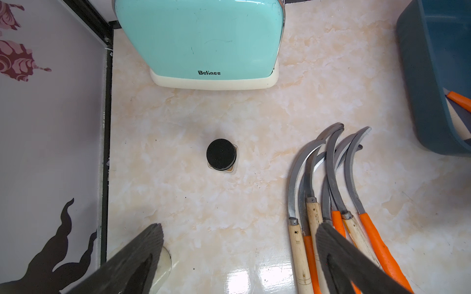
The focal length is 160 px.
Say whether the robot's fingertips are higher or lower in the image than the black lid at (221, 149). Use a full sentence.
In the image, the robot's fingertips appear lower than the black lid at (221, 149).
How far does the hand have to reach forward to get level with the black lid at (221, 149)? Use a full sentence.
Along where the gripper points, the separation between its tips and the black lid at (221, 149) is 5.6 in.
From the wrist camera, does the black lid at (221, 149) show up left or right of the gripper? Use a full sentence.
In the photo, the black lid at (221, 149) is found to the left of the gripper.
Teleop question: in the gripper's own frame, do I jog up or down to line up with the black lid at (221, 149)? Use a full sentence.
In gripper coordinates, pointing straight at the black lid at (221, 149) requires the gripper to move down.
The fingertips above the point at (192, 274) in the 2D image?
Yes.
